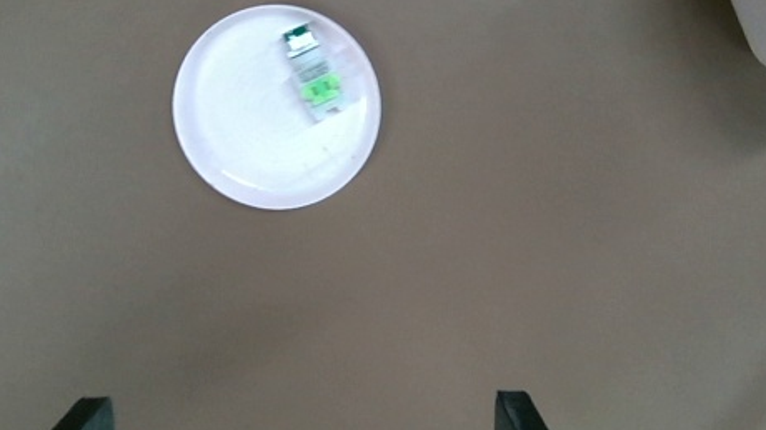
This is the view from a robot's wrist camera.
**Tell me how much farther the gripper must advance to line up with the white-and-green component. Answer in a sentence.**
The forward distance from the fingertips along the gripper's pointing direction to the white-and-green component is 41 cm.

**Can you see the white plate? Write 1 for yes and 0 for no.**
1

